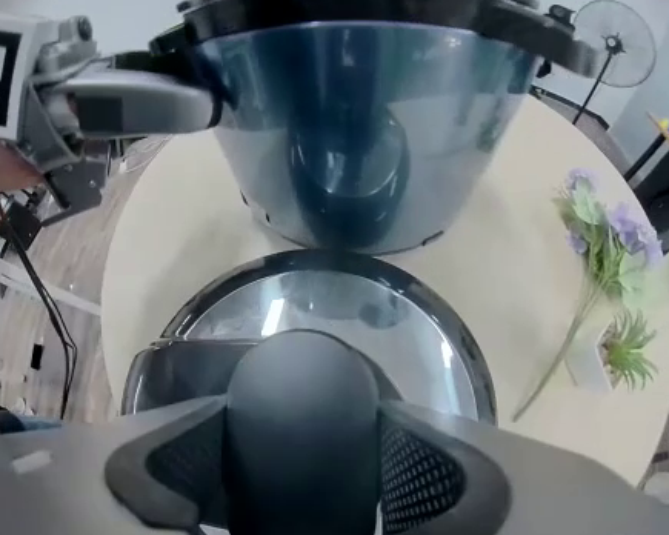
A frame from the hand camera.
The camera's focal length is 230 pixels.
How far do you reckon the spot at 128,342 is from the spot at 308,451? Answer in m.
Somewhere around 0.274 metres.

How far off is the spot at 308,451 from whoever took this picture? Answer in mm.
72 millimetres, roughly.

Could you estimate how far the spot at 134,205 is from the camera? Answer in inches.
The spot at 134,205 sits about 12.1 inches away.

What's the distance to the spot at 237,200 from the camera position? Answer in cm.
The spot at 237,200 sits about 29.4 centimetres away.

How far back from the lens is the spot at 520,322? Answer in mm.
The depth is 211 millimetres.

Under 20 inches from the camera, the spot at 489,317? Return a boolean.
true

